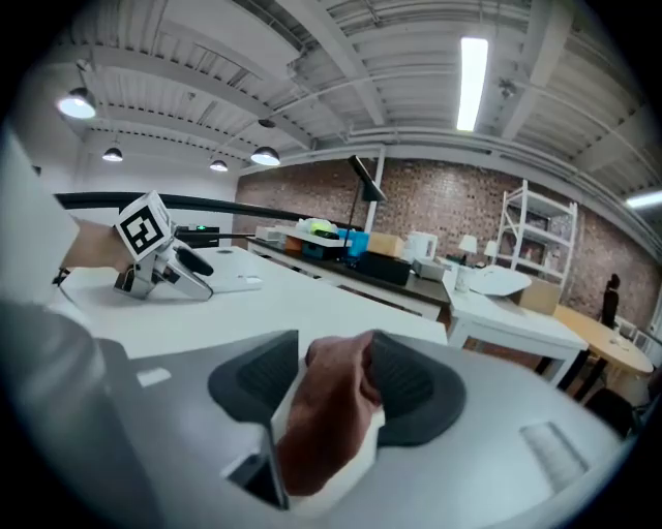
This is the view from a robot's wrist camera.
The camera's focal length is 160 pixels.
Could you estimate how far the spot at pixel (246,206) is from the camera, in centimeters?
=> approximately 101.5 cm
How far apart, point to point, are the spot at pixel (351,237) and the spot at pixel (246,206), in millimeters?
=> approximately 782 mm
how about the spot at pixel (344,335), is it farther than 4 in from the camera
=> yes
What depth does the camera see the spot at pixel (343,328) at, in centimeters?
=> approximately 23.7 cm
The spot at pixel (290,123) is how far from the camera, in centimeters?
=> approximately 261.1 cm
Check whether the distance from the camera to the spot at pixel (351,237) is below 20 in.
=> no
